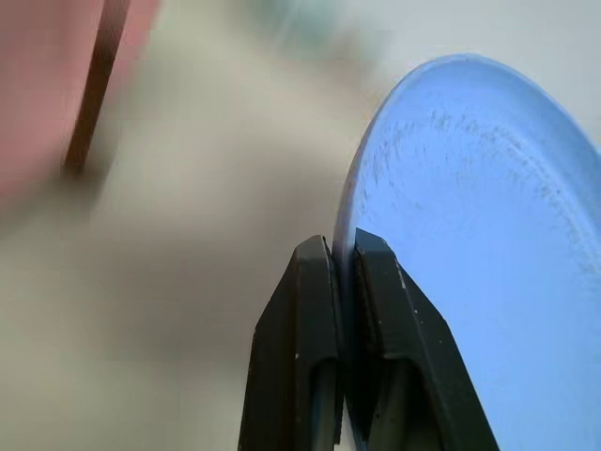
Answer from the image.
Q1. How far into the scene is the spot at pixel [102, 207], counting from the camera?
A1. 0.169 meters.

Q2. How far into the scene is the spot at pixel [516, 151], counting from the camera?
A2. 0.180 meters.

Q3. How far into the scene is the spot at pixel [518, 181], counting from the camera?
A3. 0.179 meters.

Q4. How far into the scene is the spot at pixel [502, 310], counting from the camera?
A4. 0.149 meters.

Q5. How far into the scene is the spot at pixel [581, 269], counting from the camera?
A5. 0.197 meters.

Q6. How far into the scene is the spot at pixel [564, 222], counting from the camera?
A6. 0.196 meters.

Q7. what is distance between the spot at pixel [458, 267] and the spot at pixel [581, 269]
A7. 0.108 meters.

